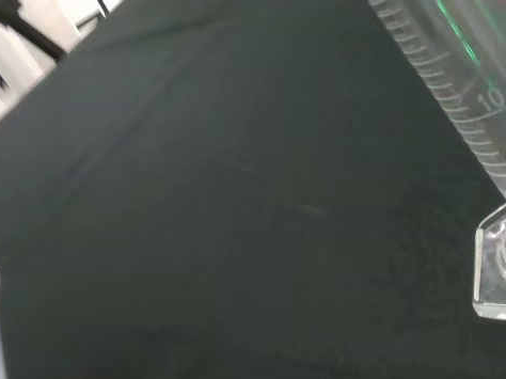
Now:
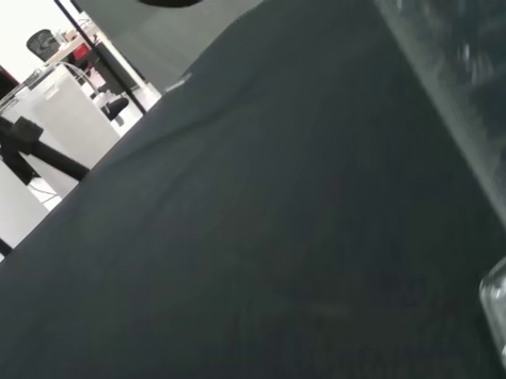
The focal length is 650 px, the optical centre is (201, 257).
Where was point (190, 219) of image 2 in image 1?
[183, 118]
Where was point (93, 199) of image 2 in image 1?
[77, 81]
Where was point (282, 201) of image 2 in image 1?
[267, 114]
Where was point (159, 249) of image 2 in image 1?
[157, 140]
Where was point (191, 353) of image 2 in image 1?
[197, 226]
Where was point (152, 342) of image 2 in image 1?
[161, 215]
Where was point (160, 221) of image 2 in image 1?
[154, 115]
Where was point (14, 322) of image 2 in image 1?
[17, 188]
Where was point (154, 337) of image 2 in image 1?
[163, 212]
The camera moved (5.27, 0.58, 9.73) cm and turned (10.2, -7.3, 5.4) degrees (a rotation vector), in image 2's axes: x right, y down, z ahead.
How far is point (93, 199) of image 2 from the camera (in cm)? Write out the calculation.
In image 1: (77, 81)
Lens distortion: small
Corrected for the turn = (77, 81) rotated by (-10.2, 7.3, -5.4) degrees = (154, 211)
Shift in x = 154 − 93 = 61 px
Pixels from centre = 154 − 201 = -47 px
Depth = (focal length × move right − pixels from centre × move ahead) / shift = (650 × 5.27 − (-47) × 9.73) / 61 = (3425.5 − (-457.31)) / 61 = 3882.81 / 61 = 63.7 cm
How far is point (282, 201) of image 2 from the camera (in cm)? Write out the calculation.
In image 1: (267, 114)
Lens distortion: small
Corrected for the turn = (267, 114) rotated by (-10.2, 7.3, -5.4) degrees = (341, 221)
Shift in x = 341 − 282 = 59 px
Pixels from centre = 341 − 201 = 140 px
Depth = (focal length × move right − pixels from centre × move ahead) / shift = (650 × 5.27 − 140 × 9.73) / 59 = (3425.5 − 1362.2) / 59 = 2063.3 / 59 = 35.0 cm
